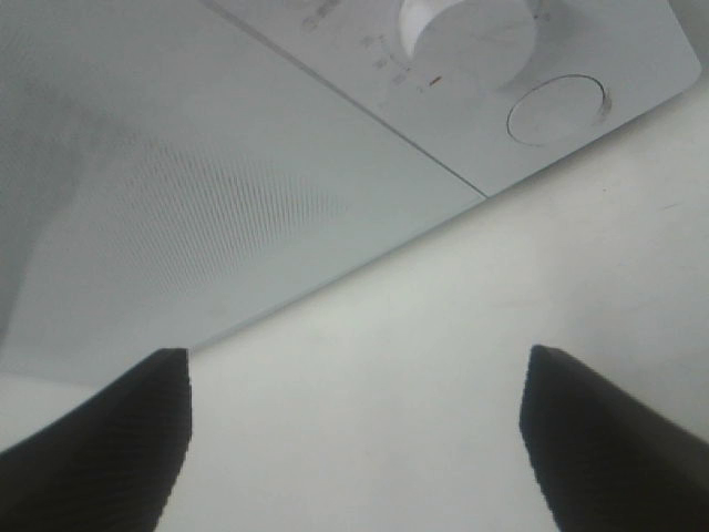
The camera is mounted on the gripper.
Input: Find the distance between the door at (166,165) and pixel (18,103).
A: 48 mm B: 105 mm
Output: A
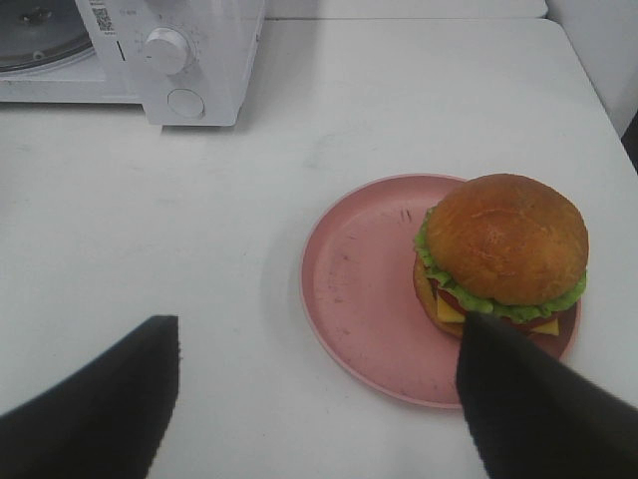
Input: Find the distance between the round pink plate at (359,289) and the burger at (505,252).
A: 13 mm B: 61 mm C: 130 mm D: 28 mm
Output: C
